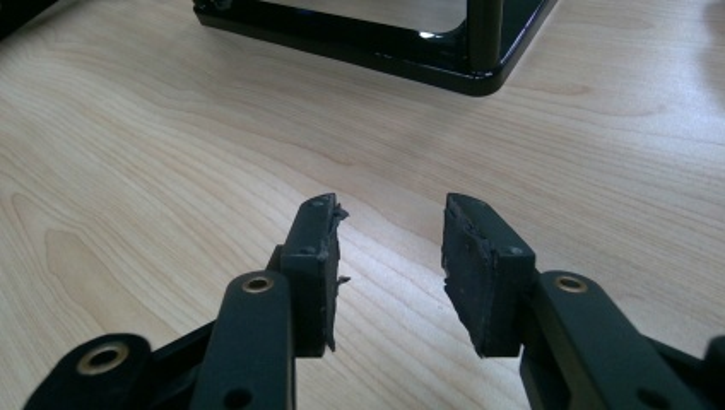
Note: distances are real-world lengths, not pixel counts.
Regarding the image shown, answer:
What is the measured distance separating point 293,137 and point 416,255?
107 mm

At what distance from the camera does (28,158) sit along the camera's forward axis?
27.8 cm

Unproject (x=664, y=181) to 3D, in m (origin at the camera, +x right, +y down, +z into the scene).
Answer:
(0.128, -0.010, 0.156)

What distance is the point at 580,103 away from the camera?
18.7 centimetres

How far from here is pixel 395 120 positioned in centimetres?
21.0

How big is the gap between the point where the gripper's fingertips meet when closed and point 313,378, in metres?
0.077

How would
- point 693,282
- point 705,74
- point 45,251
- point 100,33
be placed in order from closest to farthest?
point 693,282 → point 705,74 → point 45,251 → point 100,33

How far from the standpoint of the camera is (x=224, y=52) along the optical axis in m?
0.289

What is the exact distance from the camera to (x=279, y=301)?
6.6 cm

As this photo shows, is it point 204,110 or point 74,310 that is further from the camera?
point 204,110

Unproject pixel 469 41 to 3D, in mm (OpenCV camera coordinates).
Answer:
(54, -82, 187)

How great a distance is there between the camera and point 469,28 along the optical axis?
0.181 metres

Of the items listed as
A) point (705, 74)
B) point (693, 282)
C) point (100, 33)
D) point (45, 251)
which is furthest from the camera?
point (100, 33)

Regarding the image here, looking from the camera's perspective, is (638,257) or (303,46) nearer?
(638,257)

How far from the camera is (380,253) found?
169 mm

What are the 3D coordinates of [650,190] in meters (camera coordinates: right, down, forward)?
(0.122, -0.006, 0.155)

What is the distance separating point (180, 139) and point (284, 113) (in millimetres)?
74

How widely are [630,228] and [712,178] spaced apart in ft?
0.135

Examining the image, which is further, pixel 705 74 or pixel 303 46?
pixel 303 46

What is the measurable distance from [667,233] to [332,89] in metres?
0.186

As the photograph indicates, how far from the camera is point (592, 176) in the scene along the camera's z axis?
0.165 meters

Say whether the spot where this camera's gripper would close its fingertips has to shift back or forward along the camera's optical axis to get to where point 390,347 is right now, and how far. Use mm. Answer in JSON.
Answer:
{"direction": "forward", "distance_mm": 35}

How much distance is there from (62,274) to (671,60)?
1.134ft

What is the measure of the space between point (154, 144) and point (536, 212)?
23.7 centimetres

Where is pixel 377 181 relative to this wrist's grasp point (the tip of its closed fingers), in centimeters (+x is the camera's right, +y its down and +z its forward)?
(-0.1, -1.8, 7.8)

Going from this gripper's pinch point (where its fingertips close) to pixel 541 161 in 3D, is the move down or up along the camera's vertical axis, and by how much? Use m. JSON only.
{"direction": "up", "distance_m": 0.027}

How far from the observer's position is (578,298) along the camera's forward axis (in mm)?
65
